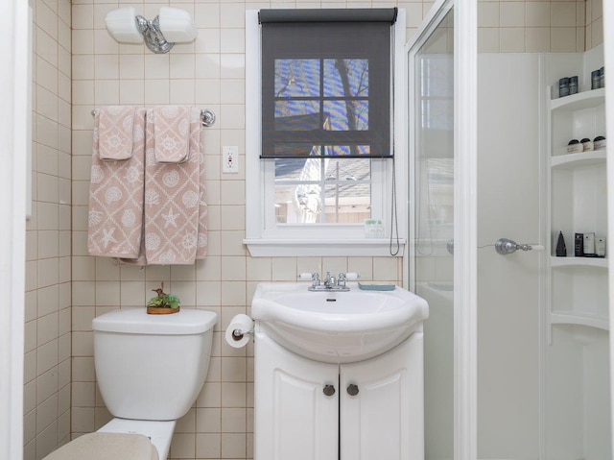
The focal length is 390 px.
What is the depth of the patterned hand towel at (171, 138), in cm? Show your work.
Opposite edges: (171, 105), (171, 163)
Physical size ≈ 23.1 cm
Size in pixels = 163 − 105 = 58 px
Depth = focal length × physical size ÷ size in pixels = 390 × 23.1 ÷ 58 = 155.3 cm
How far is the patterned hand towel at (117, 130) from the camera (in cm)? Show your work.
Opposite edges: (116, 106), (116, 160)
Physical size ≈ 22.0 cm
Size in pixels = 160 − 106 = 54 px
Depth = focal length × physical size ÷ size in pixels = 390 × 22.0 ÷ 54 = 158.9 cm
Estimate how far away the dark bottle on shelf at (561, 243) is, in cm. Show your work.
Opposite edges: (560, 231), (560, 256)
Physical size ≈ 6.9 cm
Size in pixels = 256 − 231 = 25 px
Depth = focal length × physical size ÷ size in pixels = 390 × 6.9 ÷ 25 = 107.6 cm
